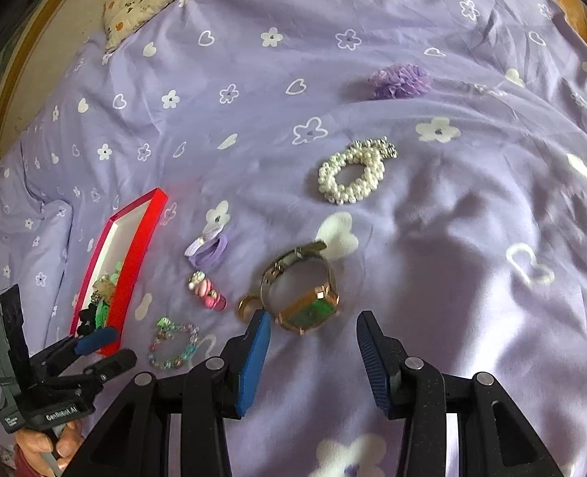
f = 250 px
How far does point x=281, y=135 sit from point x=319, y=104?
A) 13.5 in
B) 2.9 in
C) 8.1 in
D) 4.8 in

B

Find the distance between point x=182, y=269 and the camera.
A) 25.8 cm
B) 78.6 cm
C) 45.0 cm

A

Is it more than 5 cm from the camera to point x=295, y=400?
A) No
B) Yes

B

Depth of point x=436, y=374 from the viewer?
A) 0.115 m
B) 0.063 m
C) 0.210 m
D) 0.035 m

B

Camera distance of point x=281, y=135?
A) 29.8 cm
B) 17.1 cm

A

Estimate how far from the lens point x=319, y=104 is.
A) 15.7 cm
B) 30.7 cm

B

